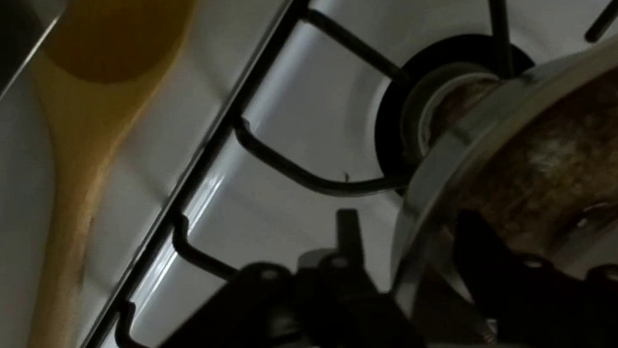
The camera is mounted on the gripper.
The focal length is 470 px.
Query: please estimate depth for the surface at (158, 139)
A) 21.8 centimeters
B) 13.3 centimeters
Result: A
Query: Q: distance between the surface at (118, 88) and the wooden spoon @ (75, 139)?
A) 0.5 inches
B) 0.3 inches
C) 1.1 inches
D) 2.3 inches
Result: C
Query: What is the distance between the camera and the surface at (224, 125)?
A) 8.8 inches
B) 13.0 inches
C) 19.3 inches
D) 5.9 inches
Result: A
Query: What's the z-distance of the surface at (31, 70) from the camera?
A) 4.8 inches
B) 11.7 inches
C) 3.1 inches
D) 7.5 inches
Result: D
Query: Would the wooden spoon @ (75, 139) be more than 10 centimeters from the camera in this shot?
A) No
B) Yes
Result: B
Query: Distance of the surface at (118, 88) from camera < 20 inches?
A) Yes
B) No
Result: A
